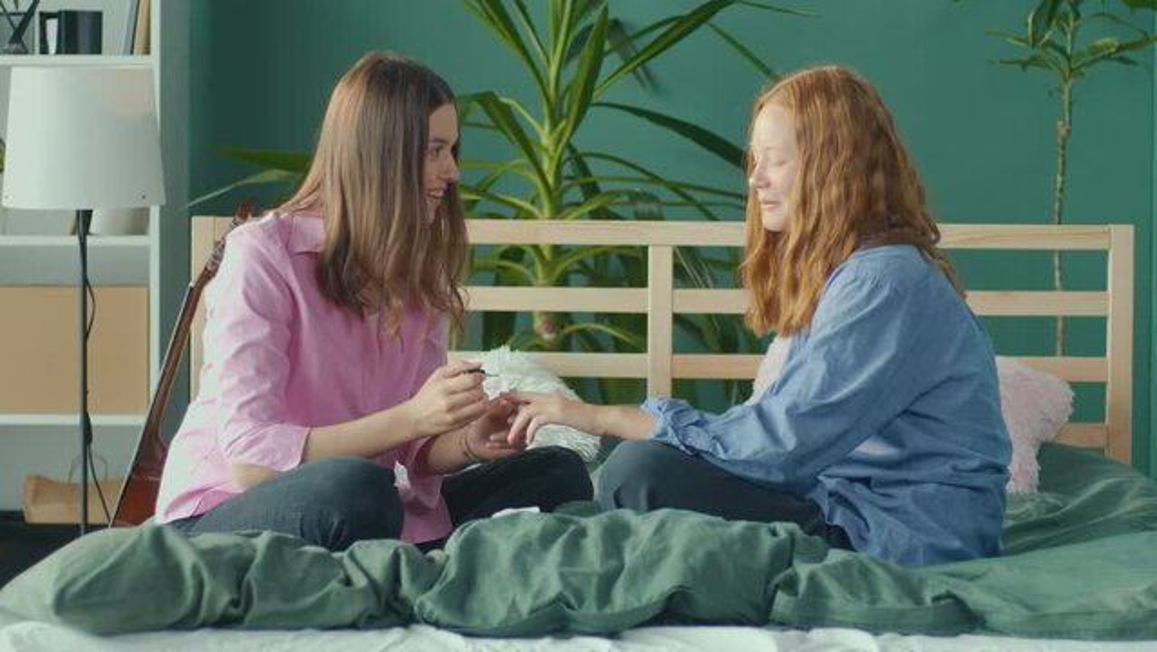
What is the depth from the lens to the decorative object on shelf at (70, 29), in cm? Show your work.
Edges: (38, 32), (103, 32)
Actual size parallel to the image plane ≈ 13.7 cm
Size in the image = 103 − 38 = 65 px
Focal length ≈ 2000 px
Depth = focal length × actual size / size in the image = 2000 × 13.7 / 65 = 421.5 cm
